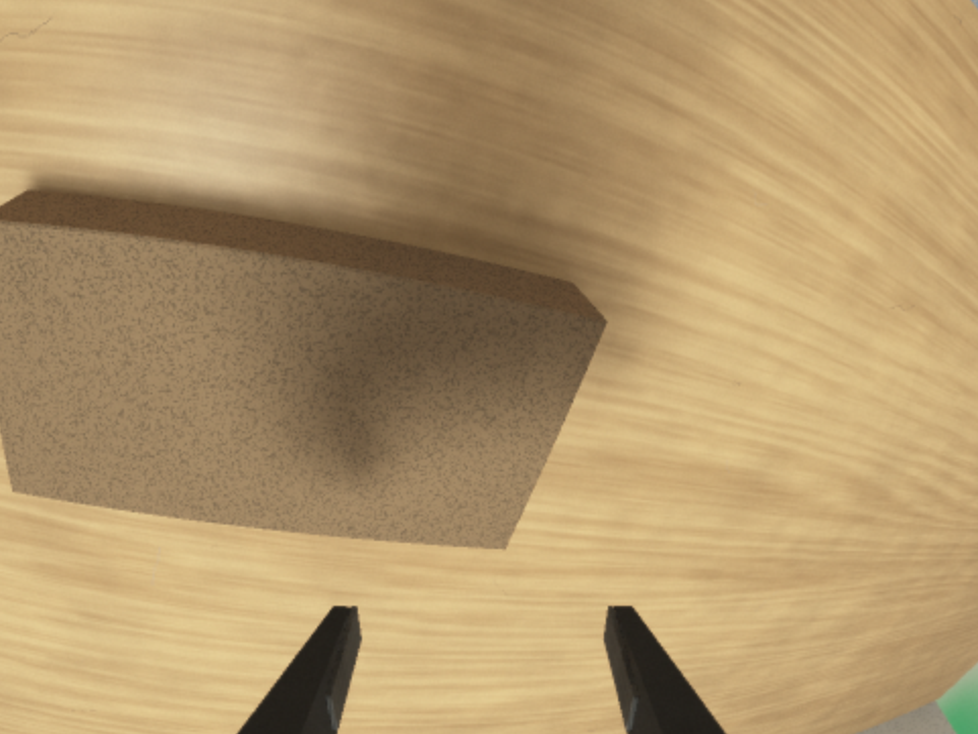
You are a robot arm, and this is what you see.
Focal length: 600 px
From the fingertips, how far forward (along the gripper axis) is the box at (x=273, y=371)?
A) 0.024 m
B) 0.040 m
B
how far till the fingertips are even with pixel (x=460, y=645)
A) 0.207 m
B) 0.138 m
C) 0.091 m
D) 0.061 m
B
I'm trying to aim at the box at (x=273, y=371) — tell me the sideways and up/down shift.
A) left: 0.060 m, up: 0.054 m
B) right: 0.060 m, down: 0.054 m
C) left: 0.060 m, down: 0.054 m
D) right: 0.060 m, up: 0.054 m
A
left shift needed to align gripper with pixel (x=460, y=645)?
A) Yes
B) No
A
